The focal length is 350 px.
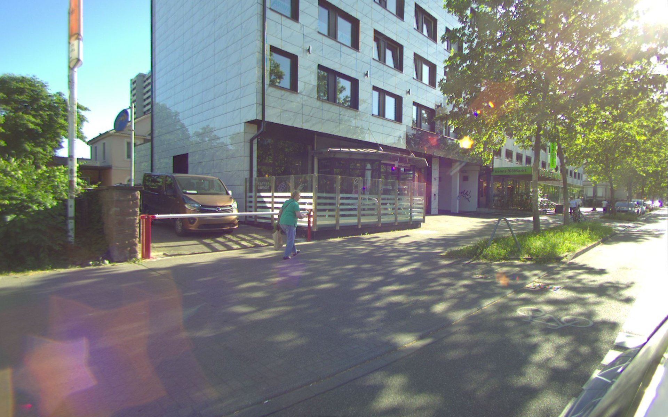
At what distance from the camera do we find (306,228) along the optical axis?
1175 centimetres

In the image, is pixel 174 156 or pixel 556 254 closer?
pixel 556 254

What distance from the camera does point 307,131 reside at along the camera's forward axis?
683 inches

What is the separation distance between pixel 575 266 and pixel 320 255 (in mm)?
6034

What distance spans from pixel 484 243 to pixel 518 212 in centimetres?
2226

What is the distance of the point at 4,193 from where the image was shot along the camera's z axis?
6.48 m

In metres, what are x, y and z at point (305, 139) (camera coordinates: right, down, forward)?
(-1.20, -3.15, 17.30)

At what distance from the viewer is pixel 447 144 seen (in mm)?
25044

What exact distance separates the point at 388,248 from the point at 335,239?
2.14 meters

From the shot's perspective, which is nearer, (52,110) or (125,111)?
(125,111)

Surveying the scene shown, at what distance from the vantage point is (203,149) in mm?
17036

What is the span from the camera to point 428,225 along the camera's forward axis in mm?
16680

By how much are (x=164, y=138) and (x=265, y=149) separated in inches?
312

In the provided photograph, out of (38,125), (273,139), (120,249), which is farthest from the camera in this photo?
(38,125)

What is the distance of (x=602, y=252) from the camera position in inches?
402

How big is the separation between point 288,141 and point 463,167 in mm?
21615

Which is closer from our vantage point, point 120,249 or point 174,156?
point 120,249

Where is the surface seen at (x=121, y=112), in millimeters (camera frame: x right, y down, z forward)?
(-5266, -2239, 8757)

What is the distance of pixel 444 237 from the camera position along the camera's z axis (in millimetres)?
12278

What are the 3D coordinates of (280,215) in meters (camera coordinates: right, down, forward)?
(-1.18, 0.24, 8.26)

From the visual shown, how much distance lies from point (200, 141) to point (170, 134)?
4.11 m

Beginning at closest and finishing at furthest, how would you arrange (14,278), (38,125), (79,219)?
(14,278) → (79,219) → (38,125)

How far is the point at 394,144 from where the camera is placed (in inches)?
803
